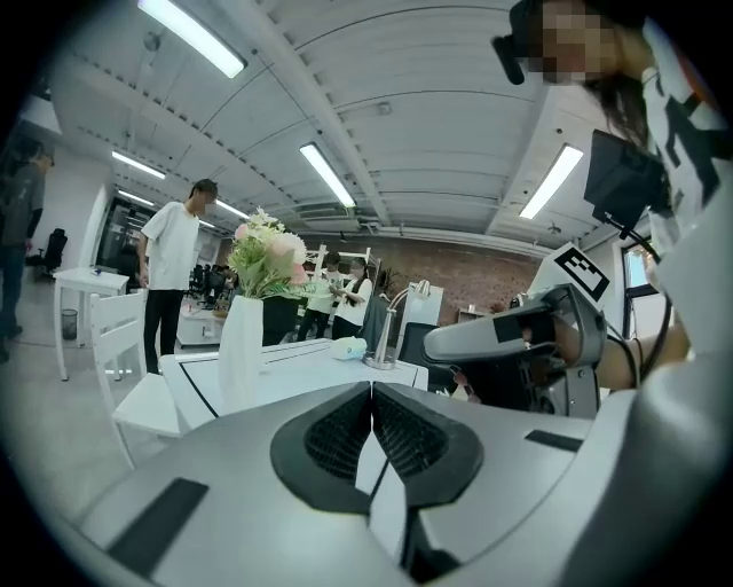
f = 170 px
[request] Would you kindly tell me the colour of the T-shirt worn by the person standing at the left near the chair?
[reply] White
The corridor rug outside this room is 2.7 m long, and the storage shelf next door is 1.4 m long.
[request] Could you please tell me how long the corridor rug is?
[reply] The corridor rug is 2.7 m long.
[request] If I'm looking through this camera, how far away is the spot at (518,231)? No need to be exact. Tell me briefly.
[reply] Close to 2.4 meters.
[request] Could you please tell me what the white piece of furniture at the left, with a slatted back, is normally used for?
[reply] Sitting on
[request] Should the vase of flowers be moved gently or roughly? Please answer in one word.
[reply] Gently
